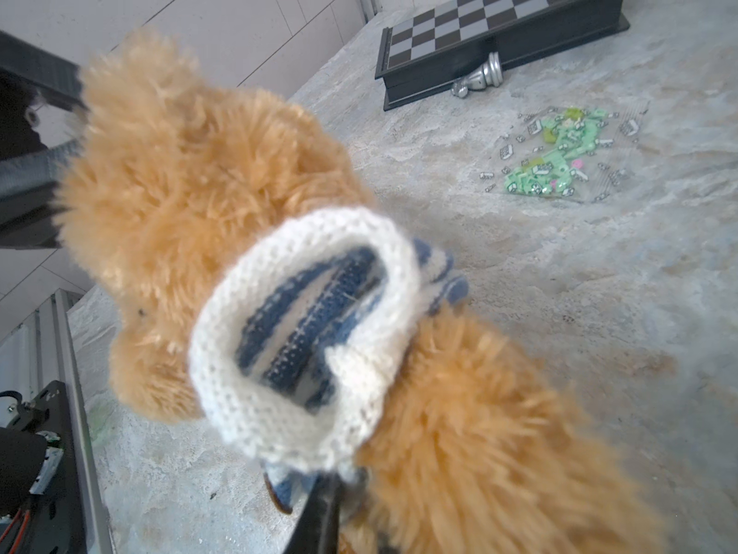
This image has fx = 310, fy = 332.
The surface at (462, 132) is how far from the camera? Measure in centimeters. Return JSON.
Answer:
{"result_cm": 33.3}
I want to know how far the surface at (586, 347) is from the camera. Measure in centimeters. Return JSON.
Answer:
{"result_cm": 18.7}
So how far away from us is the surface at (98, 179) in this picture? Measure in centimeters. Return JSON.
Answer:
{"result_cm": 7.7}
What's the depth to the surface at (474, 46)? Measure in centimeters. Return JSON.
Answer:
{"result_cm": 35.4}
